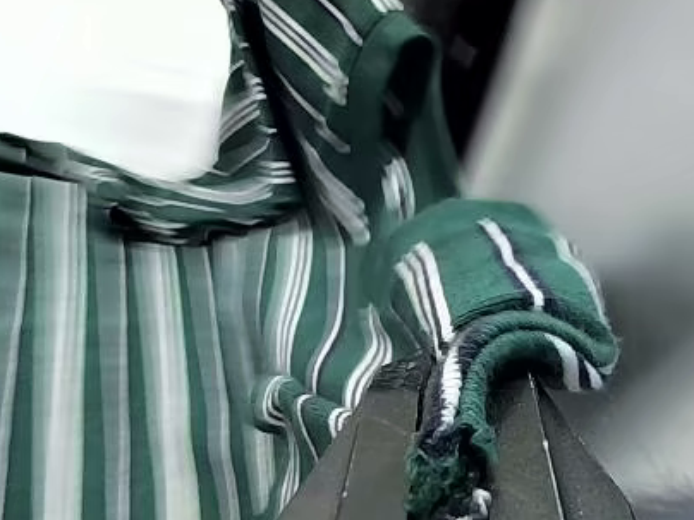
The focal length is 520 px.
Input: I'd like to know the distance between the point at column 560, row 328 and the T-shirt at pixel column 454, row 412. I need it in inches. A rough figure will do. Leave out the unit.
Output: 1
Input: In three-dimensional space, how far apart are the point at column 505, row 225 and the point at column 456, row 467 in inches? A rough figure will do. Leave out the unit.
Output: 2
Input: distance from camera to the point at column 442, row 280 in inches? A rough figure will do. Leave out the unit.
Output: 4
